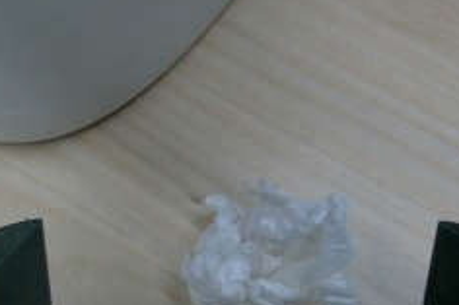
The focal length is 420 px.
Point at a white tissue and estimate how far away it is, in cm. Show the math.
Pixel: (271, 290)
Opposite edges: (188, 284), (339, 269)
Apparent span = sqrt((339 - 188)^2 + (284 - 269)^2) = 152 px
Physical span: about 4.0 cm
Depth = focal length * physical span / apparent span = 420 * 4.0 / 152 = 11.1 cm
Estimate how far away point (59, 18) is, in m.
0.10
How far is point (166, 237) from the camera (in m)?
0.13
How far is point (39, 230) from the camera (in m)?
0.08
